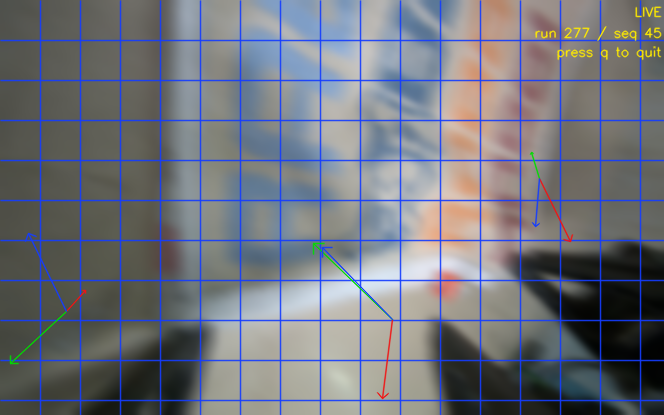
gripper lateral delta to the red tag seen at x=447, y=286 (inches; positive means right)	3.9
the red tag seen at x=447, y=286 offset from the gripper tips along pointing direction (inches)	2.8
